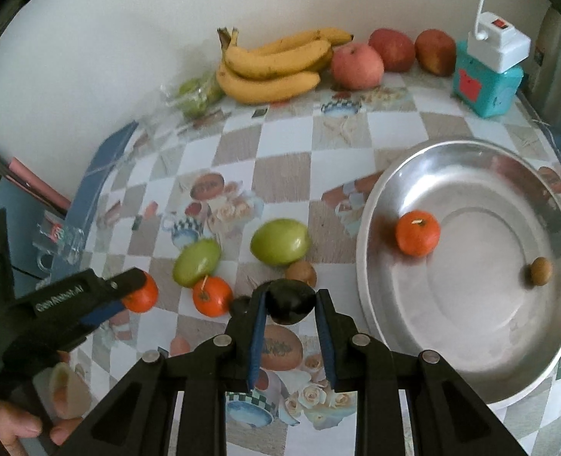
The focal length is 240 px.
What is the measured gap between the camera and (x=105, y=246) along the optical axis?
31.9 centimetres

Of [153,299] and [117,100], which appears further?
[117,100]

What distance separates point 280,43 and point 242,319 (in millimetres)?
360

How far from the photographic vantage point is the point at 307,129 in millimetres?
257

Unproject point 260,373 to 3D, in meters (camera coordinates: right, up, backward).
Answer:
(-0.018, -0.121, -0.168)

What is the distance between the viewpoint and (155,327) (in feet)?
0.725

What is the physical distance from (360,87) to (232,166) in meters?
0.194

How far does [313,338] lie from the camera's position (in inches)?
6.68

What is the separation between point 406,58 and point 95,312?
465 mm

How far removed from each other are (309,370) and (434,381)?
5.05 inches

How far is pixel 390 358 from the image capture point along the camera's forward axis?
0.210 ft

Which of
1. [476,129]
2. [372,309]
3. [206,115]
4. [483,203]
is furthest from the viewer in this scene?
[206,115]

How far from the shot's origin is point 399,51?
22.7cm

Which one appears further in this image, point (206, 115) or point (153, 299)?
point (206, 115)

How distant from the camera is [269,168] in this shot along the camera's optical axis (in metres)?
0.252

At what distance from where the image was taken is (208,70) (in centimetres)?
38.3

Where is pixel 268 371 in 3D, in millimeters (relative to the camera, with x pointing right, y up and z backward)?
(-11, -118, -168)

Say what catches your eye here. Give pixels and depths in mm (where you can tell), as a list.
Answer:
- steel bowl (369, 279): 147 mm
- dark plum (291, 305): 111 mm
- tangerine (418, 232): 148 mm
- small brown fruit (540, 272)
